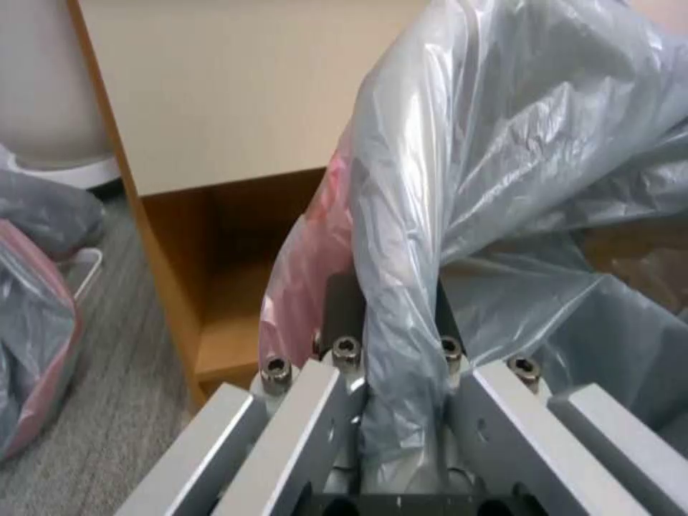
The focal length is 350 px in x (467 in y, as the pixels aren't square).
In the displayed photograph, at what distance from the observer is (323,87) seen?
11.50 inches

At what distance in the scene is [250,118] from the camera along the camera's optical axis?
0.290 meters

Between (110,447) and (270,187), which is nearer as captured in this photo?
(110,447)

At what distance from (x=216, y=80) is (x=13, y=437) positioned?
414 mm

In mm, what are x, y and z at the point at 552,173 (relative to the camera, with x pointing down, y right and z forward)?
(-25, 82, 138)

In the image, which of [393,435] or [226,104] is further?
[226,104]

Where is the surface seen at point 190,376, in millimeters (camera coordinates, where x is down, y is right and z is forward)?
(123, -211, 474)

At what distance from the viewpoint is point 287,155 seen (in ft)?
1.021

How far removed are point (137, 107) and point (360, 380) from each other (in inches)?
10.28

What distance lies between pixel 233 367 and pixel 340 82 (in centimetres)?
33.0

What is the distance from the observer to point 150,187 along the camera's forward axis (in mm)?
298

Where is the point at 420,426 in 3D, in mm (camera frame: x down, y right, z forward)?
(35, 21, 96)

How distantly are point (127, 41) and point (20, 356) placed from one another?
38.3 cm

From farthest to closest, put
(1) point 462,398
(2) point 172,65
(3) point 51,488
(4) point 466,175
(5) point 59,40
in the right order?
(5) point 59,40 > (3) point 51,488 > (2) point 172,65 > (4) point 466,175 > (1) point 462,398

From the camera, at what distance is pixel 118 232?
778 millimetres

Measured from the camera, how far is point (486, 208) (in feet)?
0.463

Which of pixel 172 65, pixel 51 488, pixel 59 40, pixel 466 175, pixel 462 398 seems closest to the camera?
pixel 462 398

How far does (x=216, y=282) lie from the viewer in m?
0.598

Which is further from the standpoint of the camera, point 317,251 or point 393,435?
point 317,251

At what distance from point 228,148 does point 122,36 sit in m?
0.092

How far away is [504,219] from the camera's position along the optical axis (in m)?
0.143

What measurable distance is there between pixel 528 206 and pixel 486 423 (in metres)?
0.084

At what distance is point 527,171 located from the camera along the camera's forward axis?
13.8cm
